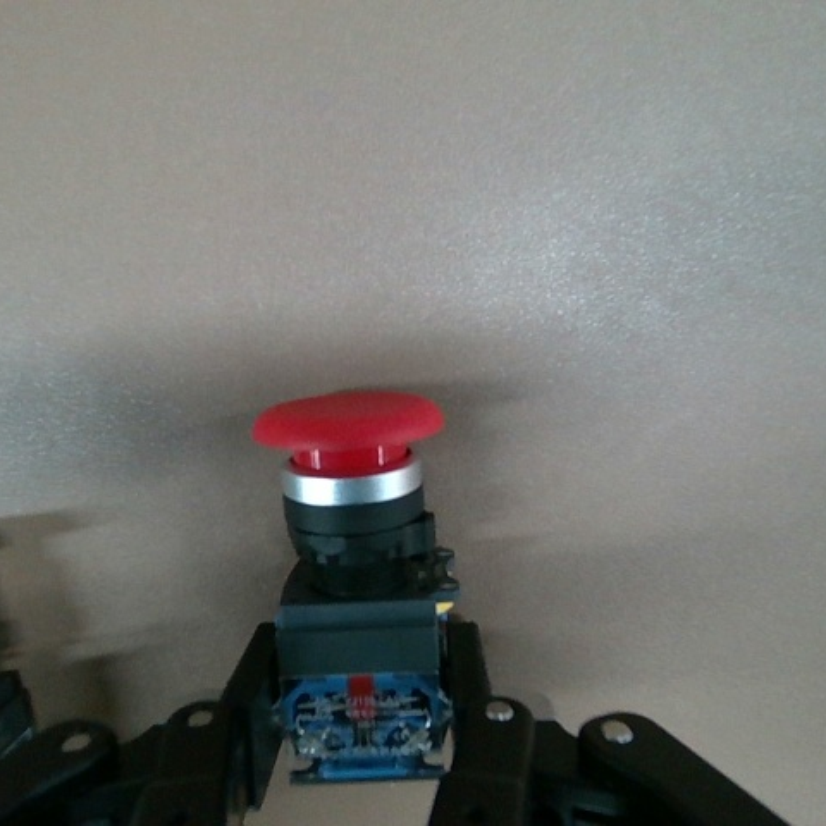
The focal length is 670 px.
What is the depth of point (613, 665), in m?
0.163
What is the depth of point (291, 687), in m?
0.137
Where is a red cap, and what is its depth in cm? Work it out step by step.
Position in the image: (355, 431)
Edge pixels: (253, 433), (432, 433)
Apparent size = 432 - 253 = 179 px
True size: about 3.8 cm
Depth = focal length * true size / apparent size = 670 * 3.8 / 179 = 14.2 cm
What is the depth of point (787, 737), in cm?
16.4
